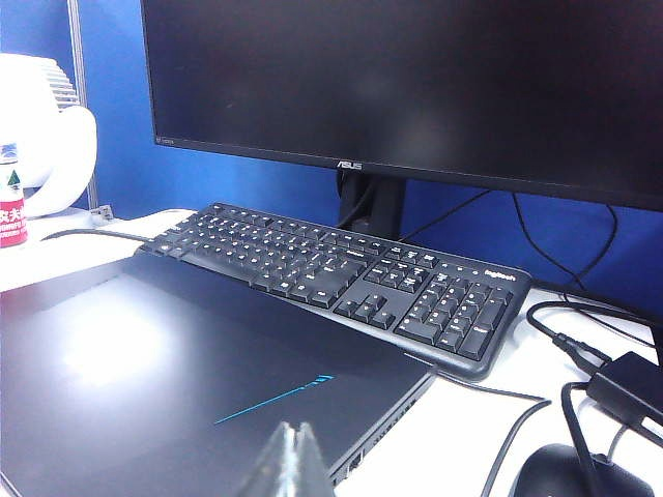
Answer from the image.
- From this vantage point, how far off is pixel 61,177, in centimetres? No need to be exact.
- 72 centimetres
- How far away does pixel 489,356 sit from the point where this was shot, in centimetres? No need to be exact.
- 38 centimetres
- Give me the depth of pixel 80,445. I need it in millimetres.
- 254 millimetres
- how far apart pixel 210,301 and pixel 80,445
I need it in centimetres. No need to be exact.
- 18 centimetres
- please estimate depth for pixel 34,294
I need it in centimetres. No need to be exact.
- 42 centimetres
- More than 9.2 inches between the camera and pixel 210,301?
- Yes
